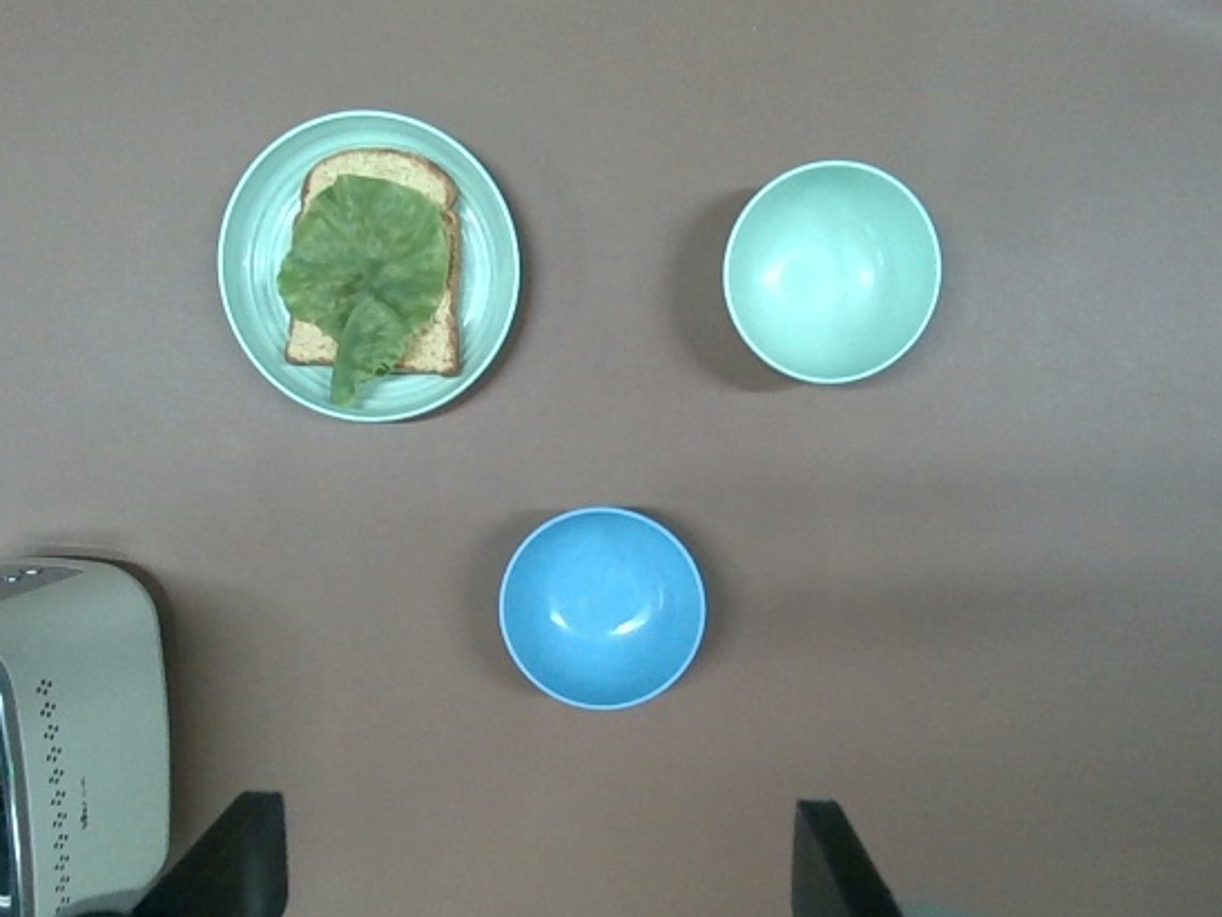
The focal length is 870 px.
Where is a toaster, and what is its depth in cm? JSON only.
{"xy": [21, 683], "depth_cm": 46.6}
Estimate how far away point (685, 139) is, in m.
0.577
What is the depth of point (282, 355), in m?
0.584
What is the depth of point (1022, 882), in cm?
64.4
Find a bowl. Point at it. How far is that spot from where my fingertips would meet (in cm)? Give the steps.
Where the fingertips would meet: at (541, 847), depth ~ 16.4 cm
Bowl: at (835, 248), depth ~ 57.4 cm
Ahead = object depth - fingertip depth = 57.4 - 16.4 = 41.0 cm
Right of the fingertips ~ 17.0 cm
Down from the fingertips ~ -24.3 cm
Total distance = sqrt(ahead**2 + right**2 + down**2) = sqrt(41.0**2 + 17.0**2 + (-24.3)**2) = 50.6 cm
